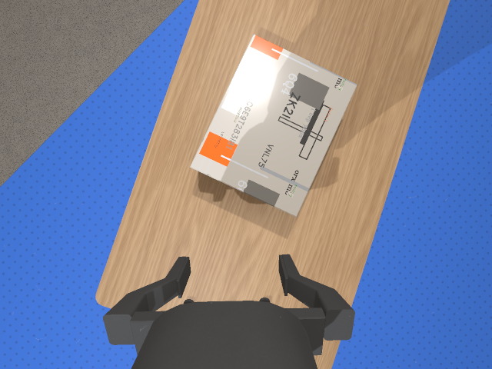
right of the claw: the box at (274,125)?
Answer:
Yes.
Is the target, the spot at (441,252), left or right of where the fingers are?
Answer:
Right.
how far ahead along the gripper direction is the box
Round it. Don't use digits.
Answer:
Seven centimetres.
What's the horizontal offset of the spot at (343,191) from the tool tip in this view? Round it. Don't use digits.
Answer:
Right twelve centimetres.
Does the spot at (217,298) lie left or right of the jaws?
Answer:
Left.
How far is the spot at (343,191) in front of your fingers, counting only the direction they point? Round it. Don't use digits.
Answer:
Nine centimetres.
